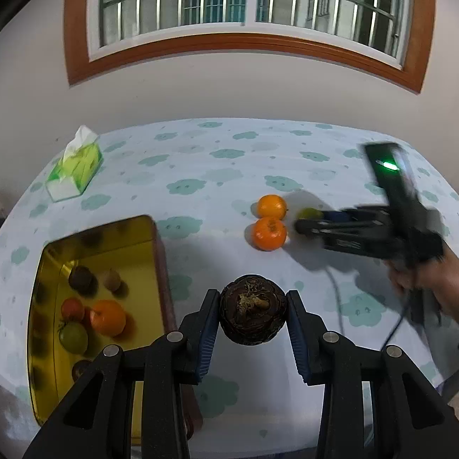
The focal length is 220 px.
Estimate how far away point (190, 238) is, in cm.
27.6
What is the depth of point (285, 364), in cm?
18.3
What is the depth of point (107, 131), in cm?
70.3
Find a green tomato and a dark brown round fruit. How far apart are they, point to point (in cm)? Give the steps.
Green tomato: pixel (77, 335), depth ~ 15.3 cm
Dark brown round fruit: pixel (253, 308), depth ~ 10.4 cm
Difference in the image plane ~ 19.2 cm
Depth difference = 15.3 - 10.4 = 4.9 cm
Distance = sqrt(difference in the image plane**2 + depth difference**2) = sqrt(19.2**2 + 4.9**2) = 19.8 cm
